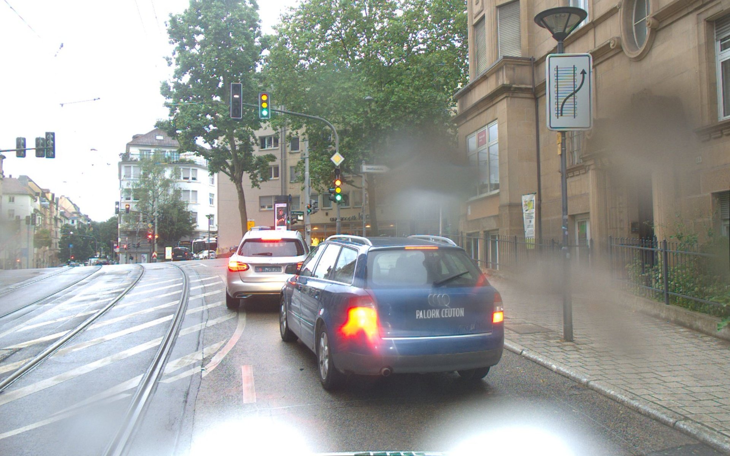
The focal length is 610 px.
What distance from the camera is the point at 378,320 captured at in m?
5.32

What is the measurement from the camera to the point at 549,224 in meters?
17.6

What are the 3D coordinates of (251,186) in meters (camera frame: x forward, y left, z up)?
(64.48, 12.58, 3.83)

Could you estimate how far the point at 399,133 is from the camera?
171 ft

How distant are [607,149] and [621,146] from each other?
0.47 meters

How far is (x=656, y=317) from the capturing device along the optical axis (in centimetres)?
984

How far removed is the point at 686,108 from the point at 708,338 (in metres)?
5.87

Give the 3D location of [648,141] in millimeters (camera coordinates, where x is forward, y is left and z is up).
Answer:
(12498, -5642, 1600)

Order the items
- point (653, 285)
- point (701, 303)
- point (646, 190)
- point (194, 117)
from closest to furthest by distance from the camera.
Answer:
1. point (701, 303)
2. point (653, 285)
3. point (646, 190)
4. point (194, 117)

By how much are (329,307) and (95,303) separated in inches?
355

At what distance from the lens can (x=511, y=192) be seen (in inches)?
708

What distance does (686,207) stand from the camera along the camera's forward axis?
1218 centimetres

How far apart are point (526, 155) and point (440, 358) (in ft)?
45.0

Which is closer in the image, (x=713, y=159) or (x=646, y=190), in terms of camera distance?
(x=713, y=159)

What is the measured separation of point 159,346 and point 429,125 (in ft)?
119

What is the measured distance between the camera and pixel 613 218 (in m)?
14.5

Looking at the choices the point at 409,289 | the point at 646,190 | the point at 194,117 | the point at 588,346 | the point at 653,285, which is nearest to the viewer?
the point at 409,289

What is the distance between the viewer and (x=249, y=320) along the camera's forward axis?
10.7 metres

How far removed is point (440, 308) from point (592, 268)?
11865mm

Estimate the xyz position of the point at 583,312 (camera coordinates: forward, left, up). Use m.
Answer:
(10.48, -3.63, -1.43)

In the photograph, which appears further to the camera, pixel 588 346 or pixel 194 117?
pixel 194 117

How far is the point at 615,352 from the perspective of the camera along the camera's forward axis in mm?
7407

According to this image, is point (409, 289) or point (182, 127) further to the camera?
point (182, 127)
